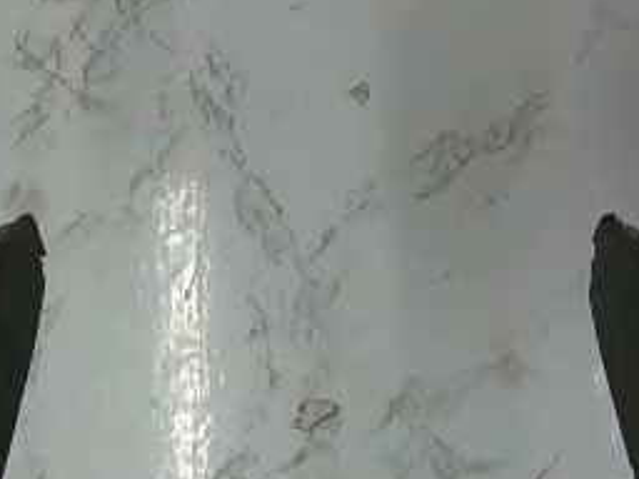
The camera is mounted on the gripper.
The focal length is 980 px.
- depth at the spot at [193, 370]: 0.260 meters
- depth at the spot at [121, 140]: 0.257 meters
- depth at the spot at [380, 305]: 0.248 meters
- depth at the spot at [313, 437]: 0.255 meters
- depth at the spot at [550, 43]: 0.232 meters
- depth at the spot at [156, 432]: 0.264 meters
